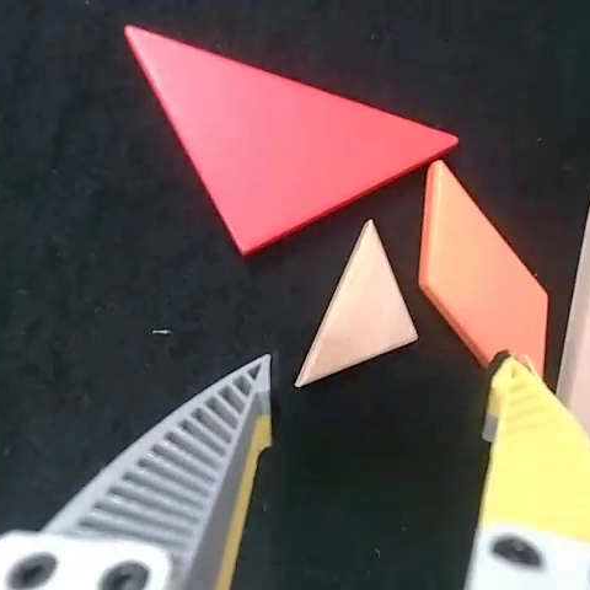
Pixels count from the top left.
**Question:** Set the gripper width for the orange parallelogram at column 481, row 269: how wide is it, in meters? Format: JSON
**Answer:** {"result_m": 0.028}

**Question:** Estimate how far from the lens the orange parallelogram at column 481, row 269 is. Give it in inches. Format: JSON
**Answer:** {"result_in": 6.3}

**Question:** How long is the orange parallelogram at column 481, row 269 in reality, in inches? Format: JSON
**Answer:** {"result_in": 2.1}

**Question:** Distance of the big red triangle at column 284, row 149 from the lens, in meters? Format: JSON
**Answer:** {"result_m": 0.155}

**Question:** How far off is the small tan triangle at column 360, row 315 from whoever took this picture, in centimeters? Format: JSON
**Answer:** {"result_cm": 15.4}

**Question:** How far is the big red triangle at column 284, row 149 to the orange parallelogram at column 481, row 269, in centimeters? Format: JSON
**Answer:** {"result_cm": 6.5}

